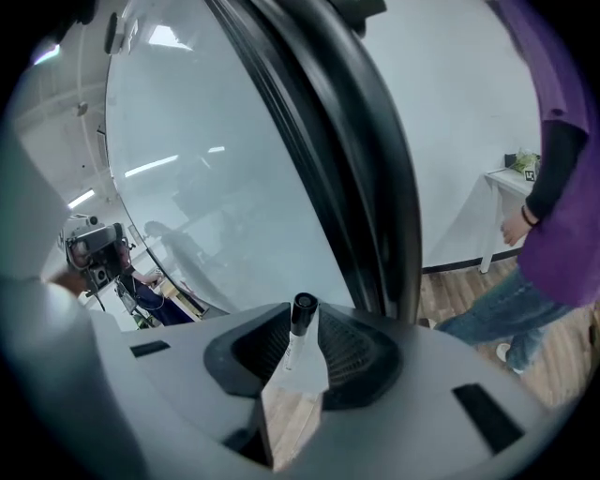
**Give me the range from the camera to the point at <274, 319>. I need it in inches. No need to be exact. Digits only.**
3

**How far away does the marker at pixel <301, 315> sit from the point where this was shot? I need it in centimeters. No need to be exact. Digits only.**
10

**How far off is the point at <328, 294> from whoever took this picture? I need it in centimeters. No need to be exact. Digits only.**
10

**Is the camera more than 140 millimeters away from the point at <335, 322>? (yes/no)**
No

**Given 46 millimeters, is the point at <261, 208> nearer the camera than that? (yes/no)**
No

